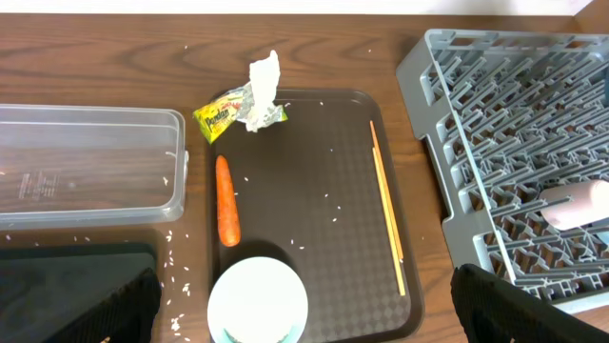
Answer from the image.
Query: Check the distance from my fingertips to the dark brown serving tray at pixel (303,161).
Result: ~16.2 in.
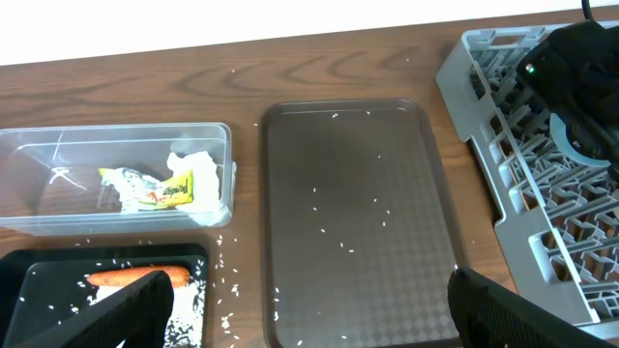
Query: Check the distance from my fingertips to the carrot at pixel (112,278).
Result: ~17.1 in.
